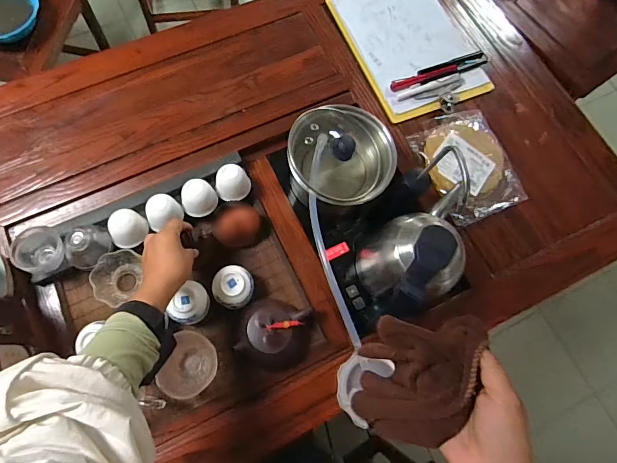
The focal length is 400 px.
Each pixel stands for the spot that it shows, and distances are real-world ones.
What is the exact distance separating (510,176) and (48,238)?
81.7cm

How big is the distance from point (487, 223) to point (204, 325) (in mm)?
531

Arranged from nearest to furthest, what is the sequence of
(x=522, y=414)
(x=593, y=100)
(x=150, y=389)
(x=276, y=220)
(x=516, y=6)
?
(x=522, y=414) → (x=150, y=389) → (x=276, y=220) → (x=516, y=6) → (x=593, y=100)

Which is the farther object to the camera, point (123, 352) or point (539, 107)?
point (539, 107)

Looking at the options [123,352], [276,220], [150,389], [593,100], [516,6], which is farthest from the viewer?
[593,100]

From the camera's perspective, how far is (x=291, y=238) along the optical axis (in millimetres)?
713

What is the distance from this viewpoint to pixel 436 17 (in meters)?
0.87

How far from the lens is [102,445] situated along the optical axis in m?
0.31

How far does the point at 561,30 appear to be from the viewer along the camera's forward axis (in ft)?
4.74

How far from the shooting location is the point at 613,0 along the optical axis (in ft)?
4.60

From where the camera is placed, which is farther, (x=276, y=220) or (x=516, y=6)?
(x=516, y=6)

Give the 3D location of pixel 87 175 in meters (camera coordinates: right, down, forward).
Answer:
(-0.398, -0.102, 0.675)

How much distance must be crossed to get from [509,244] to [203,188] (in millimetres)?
559

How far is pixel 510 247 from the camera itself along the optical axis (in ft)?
2.52

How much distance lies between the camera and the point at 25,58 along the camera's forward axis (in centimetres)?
107.1

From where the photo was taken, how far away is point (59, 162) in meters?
0.67

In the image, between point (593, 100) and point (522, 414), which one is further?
point (593, 100)

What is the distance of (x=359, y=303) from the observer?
713 mm

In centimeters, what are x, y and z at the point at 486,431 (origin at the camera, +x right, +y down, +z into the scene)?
(14.6, 16.5, 35.9)

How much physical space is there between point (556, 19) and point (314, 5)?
1.09 m

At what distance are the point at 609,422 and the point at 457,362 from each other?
1.44 meters

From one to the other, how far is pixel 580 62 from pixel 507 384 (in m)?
1.49

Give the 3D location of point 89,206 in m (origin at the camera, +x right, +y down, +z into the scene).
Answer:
(-0.386, -0.045, 0.663)
